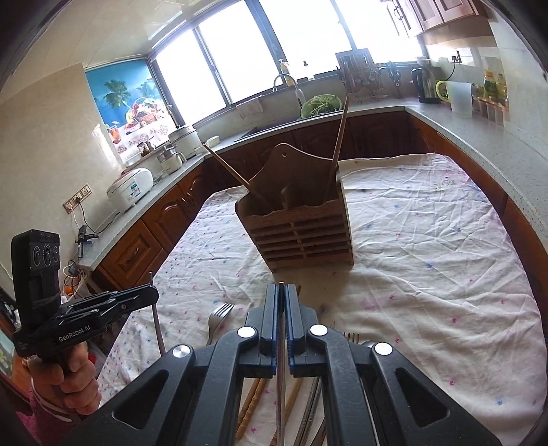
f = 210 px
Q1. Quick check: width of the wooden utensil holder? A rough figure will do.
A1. 0.15 metres.

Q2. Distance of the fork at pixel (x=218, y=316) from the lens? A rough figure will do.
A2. 0.31 metres.

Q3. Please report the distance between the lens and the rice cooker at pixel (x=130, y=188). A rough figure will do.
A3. 1.10 metres.

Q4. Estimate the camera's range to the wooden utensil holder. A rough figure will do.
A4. 0.29 metres.

